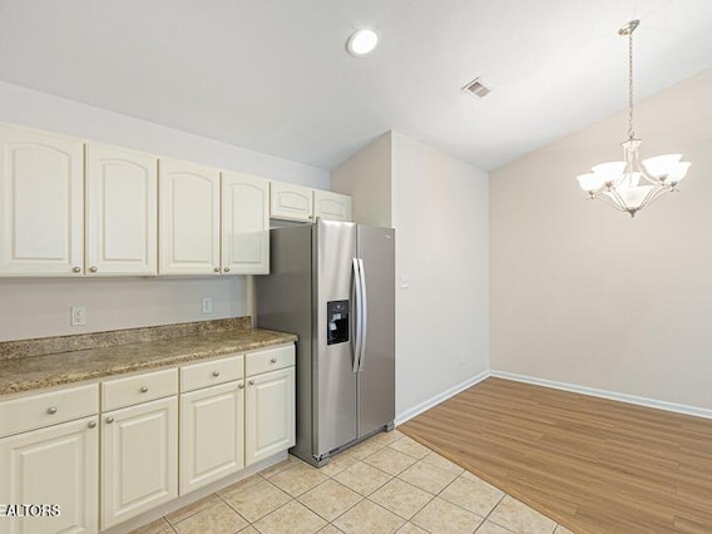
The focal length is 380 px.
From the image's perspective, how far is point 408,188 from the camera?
3613mm

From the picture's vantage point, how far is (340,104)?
291cm

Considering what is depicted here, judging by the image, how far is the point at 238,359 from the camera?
2.43m

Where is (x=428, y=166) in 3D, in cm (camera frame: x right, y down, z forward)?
(73, -103, 391)

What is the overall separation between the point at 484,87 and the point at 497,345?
126 inches

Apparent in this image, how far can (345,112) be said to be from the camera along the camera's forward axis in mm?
3023

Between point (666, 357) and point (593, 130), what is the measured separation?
245 centimetres

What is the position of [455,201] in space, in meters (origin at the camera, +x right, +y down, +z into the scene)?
(1.13, -0.75, 4.37)

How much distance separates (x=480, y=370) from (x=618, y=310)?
1.66 meters

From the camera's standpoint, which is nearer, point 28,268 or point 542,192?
point 28,268

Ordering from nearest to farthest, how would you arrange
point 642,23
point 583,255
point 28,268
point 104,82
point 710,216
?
point 28,268
point 104,82
point 642,23
point 710,216
point 583,255

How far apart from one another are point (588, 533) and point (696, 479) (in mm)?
1179

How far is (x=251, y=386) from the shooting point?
8.18 feet

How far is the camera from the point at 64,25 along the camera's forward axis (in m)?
1.86

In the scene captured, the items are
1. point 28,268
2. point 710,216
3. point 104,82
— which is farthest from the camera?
point 710,216

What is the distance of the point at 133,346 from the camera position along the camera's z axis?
2414mm

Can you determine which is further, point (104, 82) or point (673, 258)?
point (673, 258)

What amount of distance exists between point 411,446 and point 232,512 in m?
1.42

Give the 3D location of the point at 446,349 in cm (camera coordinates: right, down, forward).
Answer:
(99, 89, 419)

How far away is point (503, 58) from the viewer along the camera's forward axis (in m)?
2.75

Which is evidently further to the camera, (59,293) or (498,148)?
(498,148)

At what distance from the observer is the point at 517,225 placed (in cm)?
480

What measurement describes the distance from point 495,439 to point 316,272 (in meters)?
2.05
